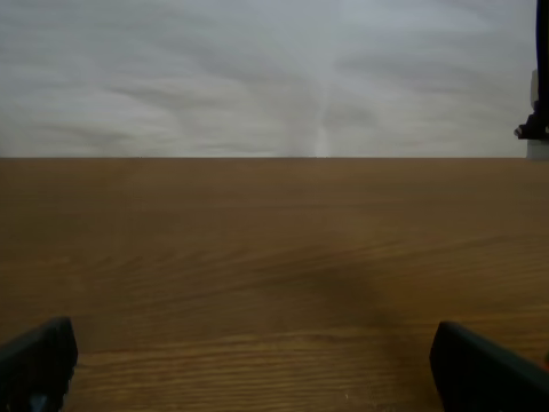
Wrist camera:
[request] The spot at pixel (273, 391) is less than 0.6 m from camera, true? Return a boolean.
[reply] True
[request] distance the spot at pixel (26, 266) and the spot at pixel (478, 47)
[metres] Leave out the unit.
[reply] 0.746
[request] Give me the depth of the spot at pixel (26, 266). [metres] Leave out the unit.
[reply] 0.358
